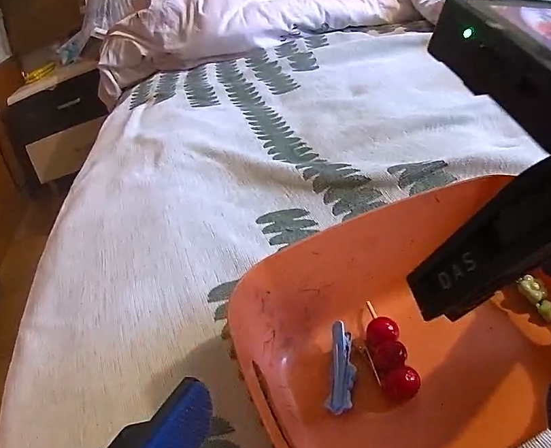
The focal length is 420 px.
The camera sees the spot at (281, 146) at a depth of 47.6 centimetres.
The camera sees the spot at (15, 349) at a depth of 31.7 centimetres.
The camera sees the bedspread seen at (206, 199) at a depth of 39.4 centimetres.
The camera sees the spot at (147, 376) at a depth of 24.3 centimetres.
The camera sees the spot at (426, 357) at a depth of 22.1 centimetres.
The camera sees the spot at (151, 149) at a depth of 51.5 centimetres.
